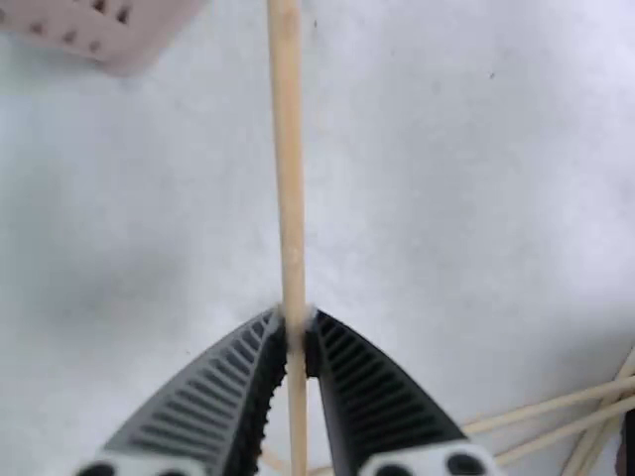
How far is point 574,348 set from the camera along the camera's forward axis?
0.213 metres

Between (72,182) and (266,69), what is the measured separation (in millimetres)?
102

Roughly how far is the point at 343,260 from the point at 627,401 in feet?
0.498

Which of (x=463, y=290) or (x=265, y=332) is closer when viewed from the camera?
(x=265, y=332)

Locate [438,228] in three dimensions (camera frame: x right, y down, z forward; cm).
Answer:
(5.4, -0.4, 20.2)

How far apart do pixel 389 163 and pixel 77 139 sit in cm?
13.8

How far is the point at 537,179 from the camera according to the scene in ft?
0.636

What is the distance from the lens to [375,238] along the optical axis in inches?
8.05

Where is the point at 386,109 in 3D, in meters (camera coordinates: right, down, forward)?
(0.029, -0.054, 0.188)

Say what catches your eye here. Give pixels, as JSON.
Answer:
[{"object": "wooden chopstick", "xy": [288, 178]}]

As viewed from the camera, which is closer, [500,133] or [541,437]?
[500,133]

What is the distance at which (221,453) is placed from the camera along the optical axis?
80mm

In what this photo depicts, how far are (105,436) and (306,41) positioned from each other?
0.222m

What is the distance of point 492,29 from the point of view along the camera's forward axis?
0.177 metres

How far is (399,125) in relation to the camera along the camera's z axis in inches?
7.49

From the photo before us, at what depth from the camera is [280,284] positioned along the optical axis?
0.698ft

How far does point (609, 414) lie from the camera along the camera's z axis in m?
0.217

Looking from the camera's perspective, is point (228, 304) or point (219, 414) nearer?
point (219, 414)
